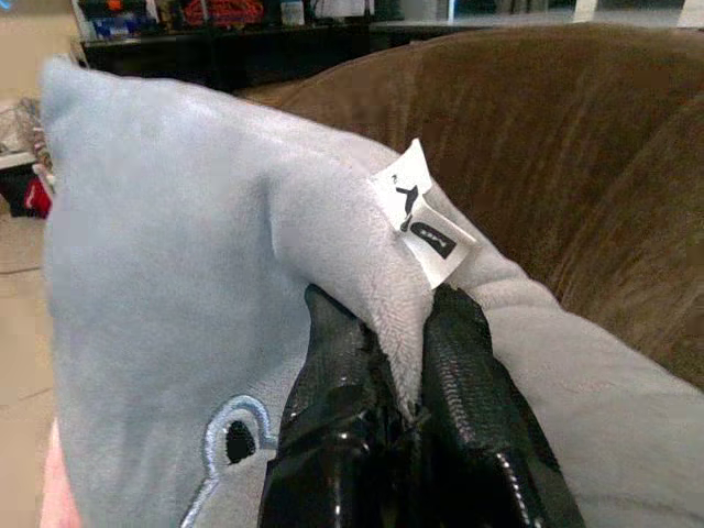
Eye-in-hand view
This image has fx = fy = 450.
In terms of distance to the camera, between the small white tag located at (424, 215) and the surface at (508, 134) the larger belongs to the surface at (508, 134).
The camera sees the surface at (187, 448) at a depth of 11.1 cm.
The camera depth at the surface at (682, 154) is 40.3 cm.
The 3D distance between the surface at (682, 154) and the surface at (508, 134) comes to 23.7 cm.
The 3D distance between the surface at (81, 299) and the small white tag located at (424, 215) comes to 10.3 cm.
The z-distance from the camera to the surface at (427, 260) is 7.9 cm.
The 3D distance between the surface at (323, 237) and the surface at (187, 448) comes to 6.8 cm.
